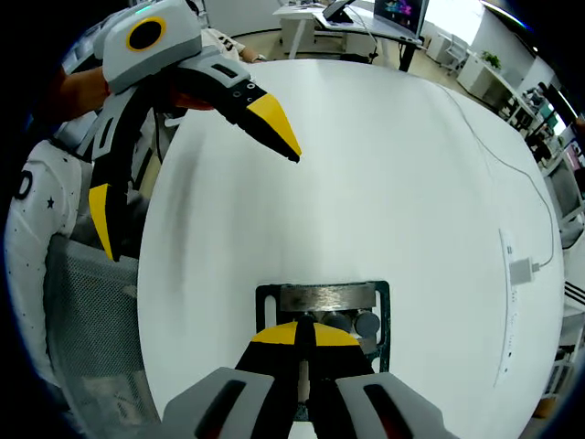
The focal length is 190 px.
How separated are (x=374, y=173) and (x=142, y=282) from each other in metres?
0.34

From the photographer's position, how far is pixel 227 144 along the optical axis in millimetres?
246

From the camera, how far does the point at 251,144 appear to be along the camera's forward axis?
0.801 feet

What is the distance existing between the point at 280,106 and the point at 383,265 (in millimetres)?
178

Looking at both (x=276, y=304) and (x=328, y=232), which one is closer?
(x=276, y=304)

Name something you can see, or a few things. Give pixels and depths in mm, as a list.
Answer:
- vise (325, 297): 144 mm

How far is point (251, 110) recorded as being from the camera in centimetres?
9.7

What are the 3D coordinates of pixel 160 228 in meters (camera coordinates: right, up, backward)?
(-0.188, 0.005, -0.211)

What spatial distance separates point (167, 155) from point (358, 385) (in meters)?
0.36

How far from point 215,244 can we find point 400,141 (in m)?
0.29

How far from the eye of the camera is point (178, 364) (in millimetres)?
159

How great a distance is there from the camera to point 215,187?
22.5 cm

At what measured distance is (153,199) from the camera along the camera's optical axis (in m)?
0.23

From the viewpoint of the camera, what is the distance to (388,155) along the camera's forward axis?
0.774 ft

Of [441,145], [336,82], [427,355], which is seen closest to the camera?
[427,355]

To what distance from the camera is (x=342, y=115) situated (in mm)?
260

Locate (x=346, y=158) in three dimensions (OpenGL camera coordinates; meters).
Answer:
(0.060, 0.095, -0.234)

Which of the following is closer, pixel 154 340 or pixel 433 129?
pixel 154 340
